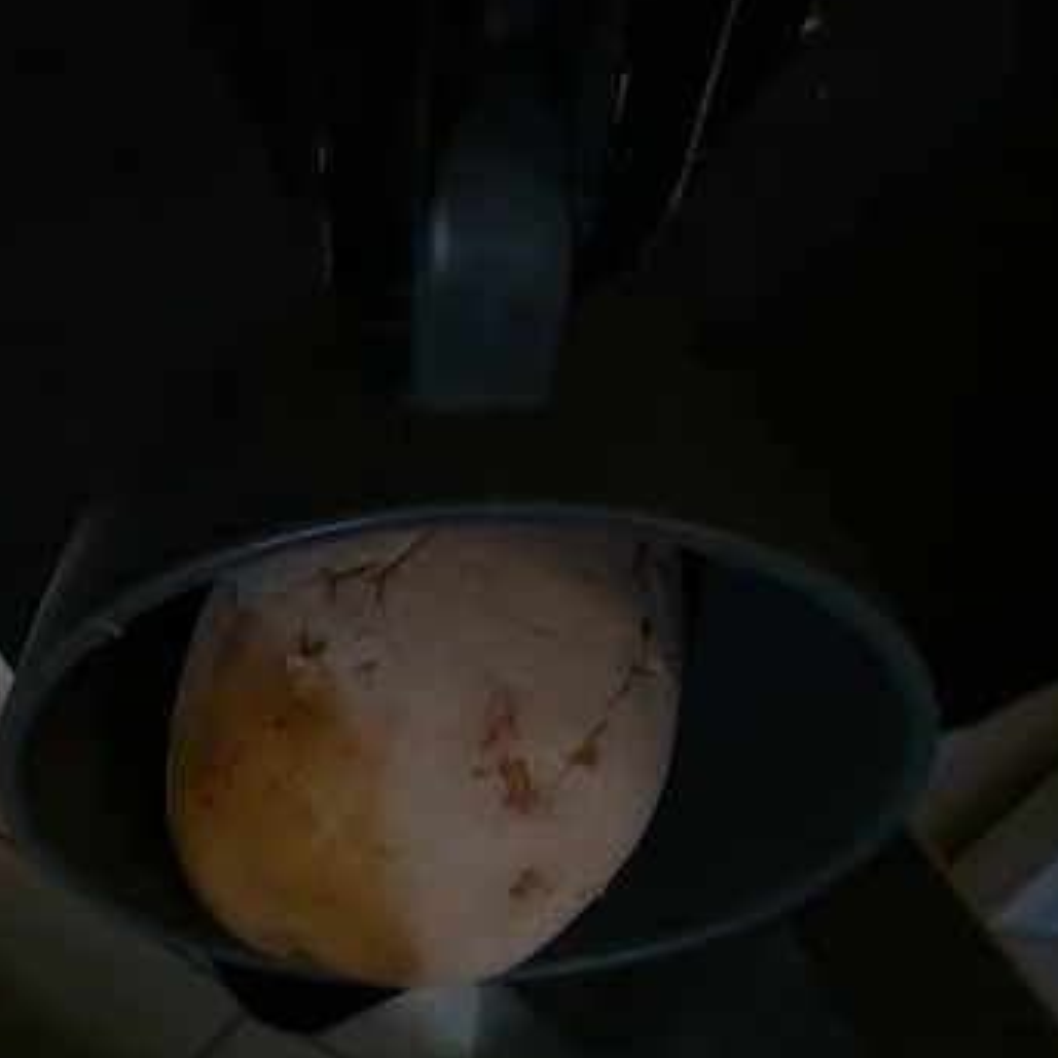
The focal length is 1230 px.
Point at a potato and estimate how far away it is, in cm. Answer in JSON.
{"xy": [427, 720], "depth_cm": 11.4}
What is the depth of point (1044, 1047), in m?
0.268
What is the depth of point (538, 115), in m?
0.074
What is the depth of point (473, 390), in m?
0.086
